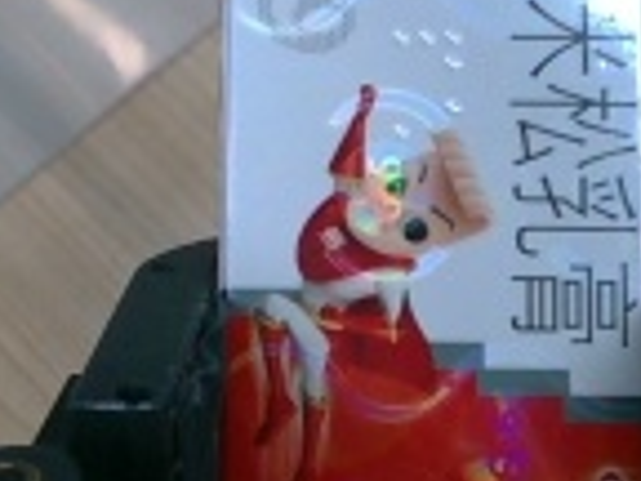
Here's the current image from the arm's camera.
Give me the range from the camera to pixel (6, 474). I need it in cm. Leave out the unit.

7.2

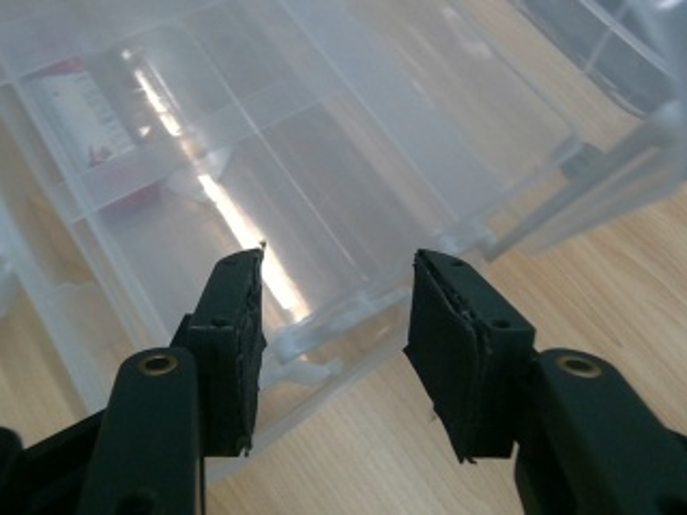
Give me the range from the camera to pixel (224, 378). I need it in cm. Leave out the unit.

7.6

